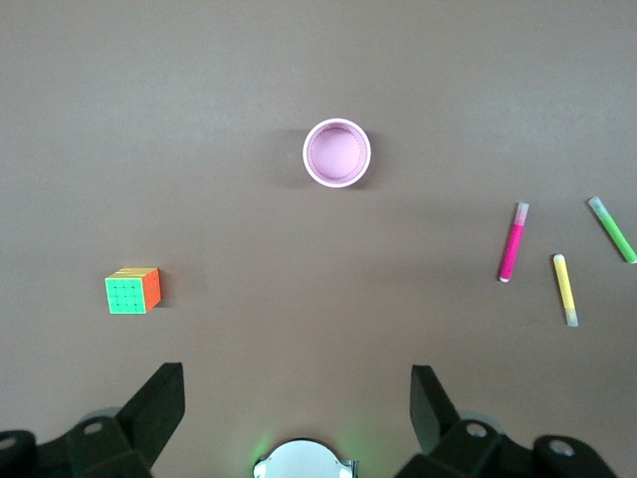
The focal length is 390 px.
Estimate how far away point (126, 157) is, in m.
0.610
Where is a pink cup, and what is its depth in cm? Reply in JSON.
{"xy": [336, 149], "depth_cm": 59.4}
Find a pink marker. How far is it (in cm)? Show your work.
Location: (523, 208)
Edge pixels: (504, 281), (524, 204)
Apparent size = √((524 - 504)² + (281 - 204)²) = 80 px
Real size ≈ 12.9 cm
Distance = focal length × real size / apparent size = 390 × 12.9 / 80 = 62.9 cm
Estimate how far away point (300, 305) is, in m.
0.660
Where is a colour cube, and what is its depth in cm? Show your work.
Location: (133, 293)
Edge pixels: (133, 268), (133, 313)
Apparent size = 313 - 268 = 45 px
Real size ≈ 7.2 cm
Distance = focal length × real size / apparent size = 390 × 7.2 / 45 = 62.4 cm
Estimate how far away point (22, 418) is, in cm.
72.4
